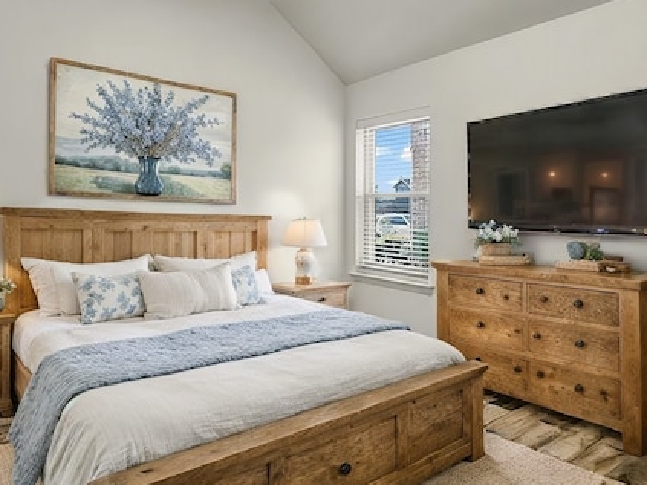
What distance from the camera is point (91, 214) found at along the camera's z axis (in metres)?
3.37

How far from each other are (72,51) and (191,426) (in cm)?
290

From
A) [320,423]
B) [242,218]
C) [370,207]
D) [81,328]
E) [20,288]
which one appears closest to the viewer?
[320,423]

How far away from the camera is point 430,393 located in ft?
7.43

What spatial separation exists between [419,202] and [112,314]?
2.72m

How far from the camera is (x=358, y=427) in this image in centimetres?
200

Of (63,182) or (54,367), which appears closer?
(54,367)

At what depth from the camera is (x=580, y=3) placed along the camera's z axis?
312cm

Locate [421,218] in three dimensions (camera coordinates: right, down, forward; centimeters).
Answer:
(87, -23, 438)

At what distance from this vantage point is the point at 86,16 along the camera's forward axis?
11.0ft

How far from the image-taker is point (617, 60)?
303 cm

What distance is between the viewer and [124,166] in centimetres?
357

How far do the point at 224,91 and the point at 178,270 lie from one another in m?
1.64

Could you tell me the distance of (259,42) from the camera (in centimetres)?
427

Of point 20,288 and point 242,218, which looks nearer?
point 20,288

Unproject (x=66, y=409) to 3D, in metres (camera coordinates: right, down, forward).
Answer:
(-0.92, 0.59, 1.73)

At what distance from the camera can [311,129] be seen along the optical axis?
15.4ft

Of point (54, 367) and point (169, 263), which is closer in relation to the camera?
point (54, 367)

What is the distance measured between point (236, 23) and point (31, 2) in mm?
1583

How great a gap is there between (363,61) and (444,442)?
3.41 meters

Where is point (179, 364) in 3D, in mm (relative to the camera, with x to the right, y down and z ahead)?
(-597, 500, 2019)

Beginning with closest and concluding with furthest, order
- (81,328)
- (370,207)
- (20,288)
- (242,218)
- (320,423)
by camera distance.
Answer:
(320,423) → (81,328) → (20,288) → (242,218) → (370,207)

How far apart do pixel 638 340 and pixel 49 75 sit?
3.92 m
